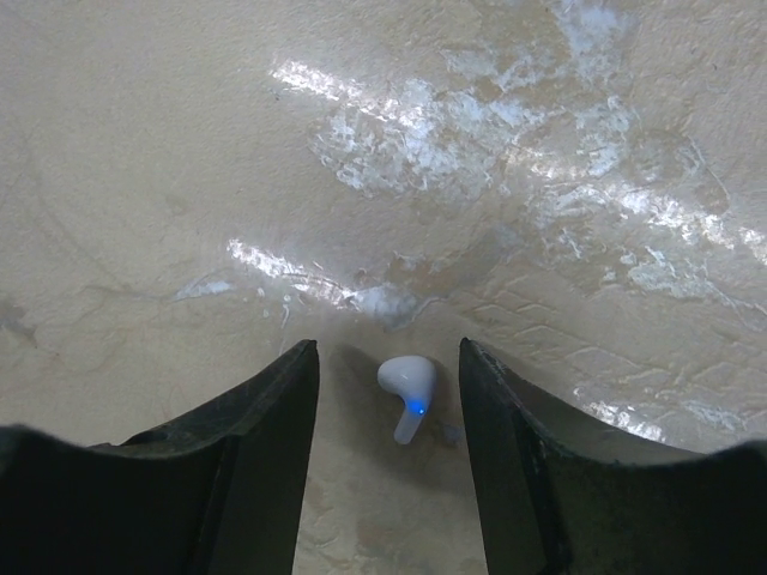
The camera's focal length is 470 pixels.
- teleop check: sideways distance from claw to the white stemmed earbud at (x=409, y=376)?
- Right 0.7 cm.
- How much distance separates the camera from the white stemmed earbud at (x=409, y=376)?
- 15.4 cm.
